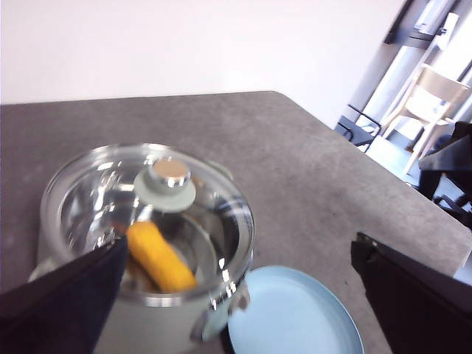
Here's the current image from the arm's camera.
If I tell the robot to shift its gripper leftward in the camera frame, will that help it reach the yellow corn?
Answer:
yes
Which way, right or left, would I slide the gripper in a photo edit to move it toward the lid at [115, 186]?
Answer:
left
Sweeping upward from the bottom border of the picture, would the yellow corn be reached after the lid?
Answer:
no
